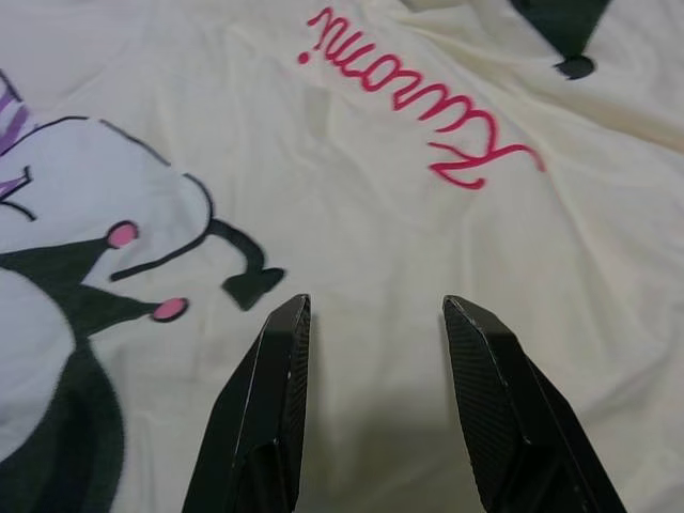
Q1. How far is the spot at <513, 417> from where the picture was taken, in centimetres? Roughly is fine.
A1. 7

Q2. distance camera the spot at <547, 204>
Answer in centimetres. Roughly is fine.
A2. 15

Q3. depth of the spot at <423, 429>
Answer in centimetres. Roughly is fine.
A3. 11

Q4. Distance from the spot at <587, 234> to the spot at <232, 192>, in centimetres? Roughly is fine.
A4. 12

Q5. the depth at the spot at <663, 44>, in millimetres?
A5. 198

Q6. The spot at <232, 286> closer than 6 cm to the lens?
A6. nope

